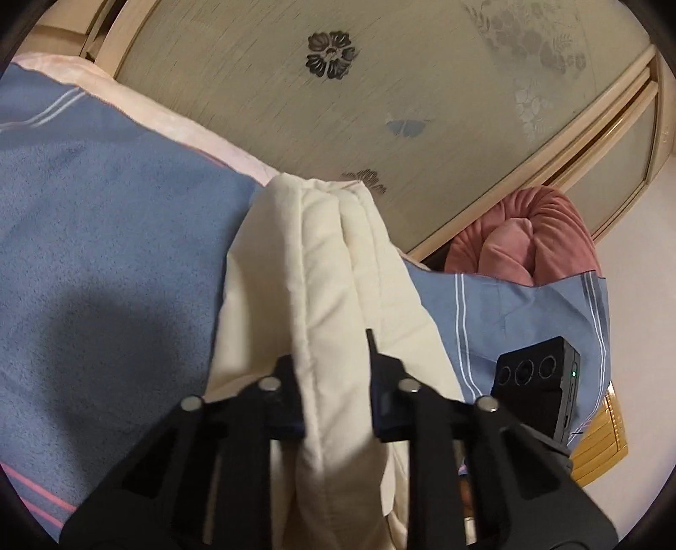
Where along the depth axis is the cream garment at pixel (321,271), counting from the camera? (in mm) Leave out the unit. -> 114
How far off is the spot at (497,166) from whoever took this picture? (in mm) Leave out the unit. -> 511
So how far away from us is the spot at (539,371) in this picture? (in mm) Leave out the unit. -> 150
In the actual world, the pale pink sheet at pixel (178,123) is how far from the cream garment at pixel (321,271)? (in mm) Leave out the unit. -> 249
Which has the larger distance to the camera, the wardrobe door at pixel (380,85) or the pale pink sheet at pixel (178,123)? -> wardrobe door
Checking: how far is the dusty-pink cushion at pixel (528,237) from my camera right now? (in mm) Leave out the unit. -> 479
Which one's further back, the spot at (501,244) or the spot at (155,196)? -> spot at (501,244)
